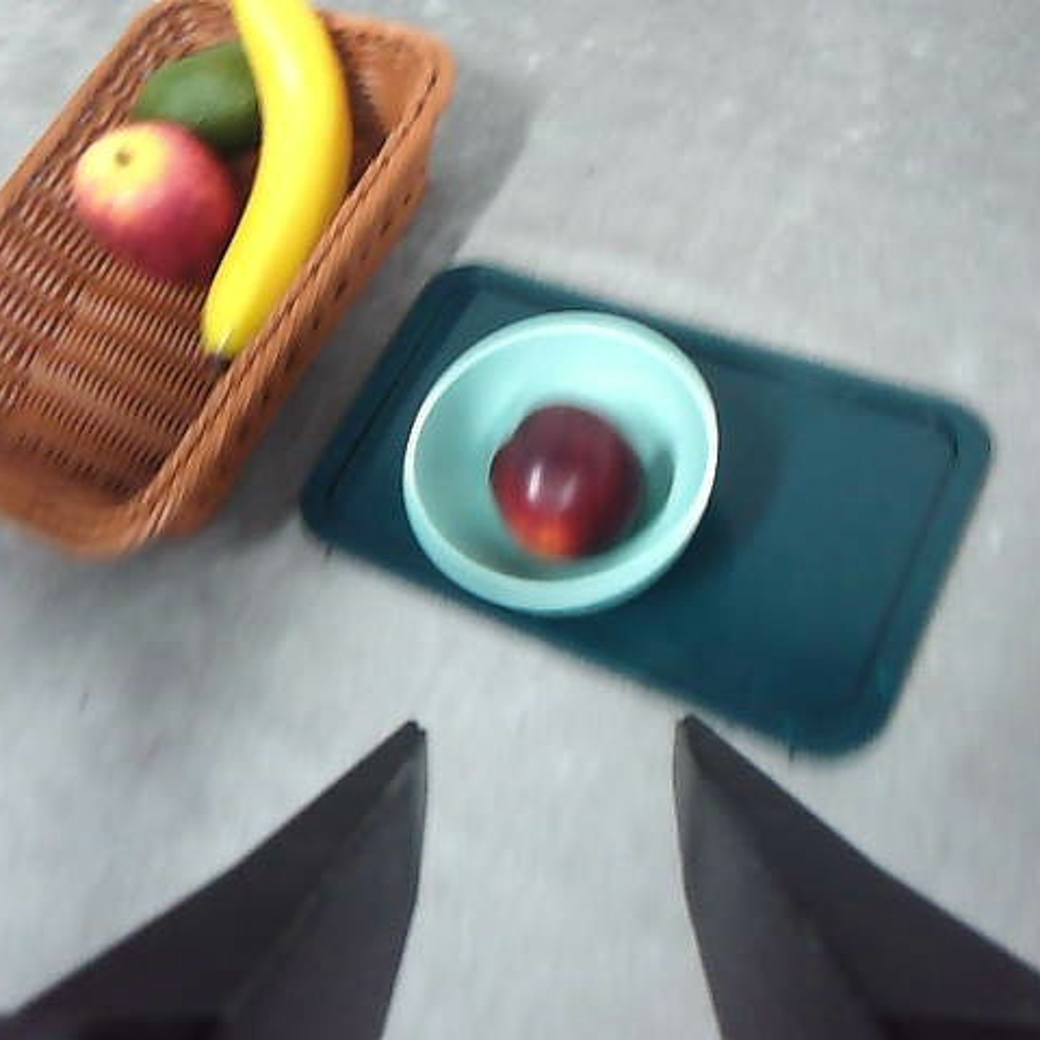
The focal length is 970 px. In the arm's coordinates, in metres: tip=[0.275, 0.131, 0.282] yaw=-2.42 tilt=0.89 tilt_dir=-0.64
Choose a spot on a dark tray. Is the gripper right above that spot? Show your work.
Dark tray: at (785, 618)
Spot straight below the gripper: (719, 942)
Gap right in the picture ≈ 0.034 m
Gap up in the picture ≈ 0.115 m
Picture right, in the arm's axes = (cos(yaw), sin(yaw)) = (cos(-2.42), sin(-2.42)) = (-0.751, -0.661)
Picture up, in the arm's axes = (-sin(yaw), cos(yaw)) = (0.661, -0.751)
Move = gap right × picture right + gap up × picture up = 0.034 × (-0.751, -0.661) + 0.115 × (0.661, -0.751) = (0.050, -0.109) m
Target = tip + move = (0.275, 0.131) + (0.050, -0.109) = (0.325, 0.022) m
Length of the move = √(0.050² + (-0.109)²) = 0.120 m
Lined up (within 0.02 m)? 0.120 ≥ 0.02, so no
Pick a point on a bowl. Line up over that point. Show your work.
Bowl: at (603, 362)
Spot straight below the gripper: (719, 942)
Gap right in the picture ≈ -0.027 m
Gap up in the picture ≈ 0.212 m
Picture right, in the arm's axes = (cos(yaw), sin(yaw)) = (cos(-2.42), sin(-2.42)) = (-0.751, -0.661)
Picture up, in the arm's axes = (-sin(yaw), cos(yaw)) = (0.661, -0.751)
Move = gap right × picture right + gap up × picture up = -0.027 × (-0.751, -0.661) + 0.212 × (0.661, -0.751) = (0.160, -0.141) m
Target = tip + move = (0.275, 0.131) + (0.160, -0.141) = (0.435, -0.010) m
Length of the move = √(0.160² + (-0.141)²) = 0.213 m
Lined up to begin with (within 0.02 m)? 0.213 ≥ 0.02, so no
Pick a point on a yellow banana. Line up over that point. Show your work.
Yellow banana: at (300, 85)
Spot straight below the gripper: (719, 942)
Gap right in the picture ≈ -0.152 m
Gap up in the picture ≈ 0.343 m
Picture right, in the arm's axes = (cos(yaw), sin(yaw)) = (cos(-2.42), sin(-2.42)) = (-0.751, -0.661)
Picture up, in the arm's axes = (-sin(yaw), cos(yaw)) = (0.661, -0.751)
Move = gap right × picture right + gap up × picture up = -0.152 × (-0.751, -0.661) + 0.343 × (0.661, -0.751) = (0.341, -0.157) m
Target = tip + move = (0.275, 0.131) + (0.341, -0.157) = (0.616, -0.026) m
Length of the move = √(0.341² + (-0.157)²) = 0.375 m
Lined up to begin with (within 0.02 m)? 0.375 ≥ 0.02, so no
